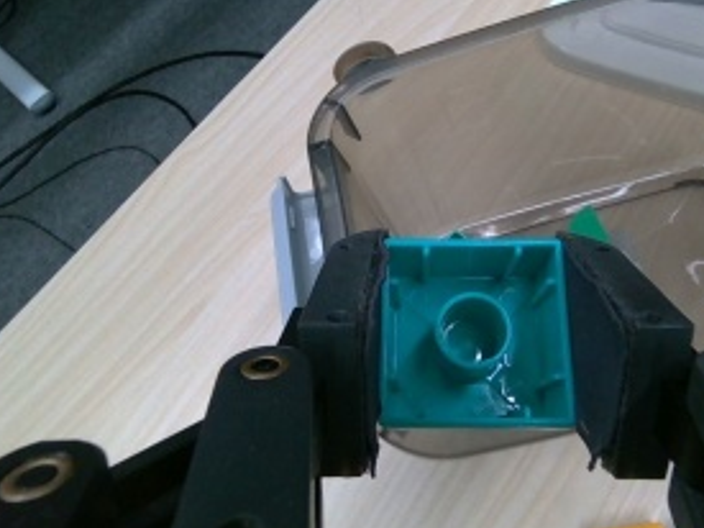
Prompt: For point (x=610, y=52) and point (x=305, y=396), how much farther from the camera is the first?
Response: 16.8 centimetres

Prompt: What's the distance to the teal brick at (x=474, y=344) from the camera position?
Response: 10.1 centimetres

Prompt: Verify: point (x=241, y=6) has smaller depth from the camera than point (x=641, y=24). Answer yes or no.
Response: no

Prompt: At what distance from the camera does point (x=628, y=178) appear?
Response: 31.3 centimetres

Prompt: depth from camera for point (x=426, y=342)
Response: 10.1 centimetres

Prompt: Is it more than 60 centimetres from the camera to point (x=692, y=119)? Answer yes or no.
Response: no

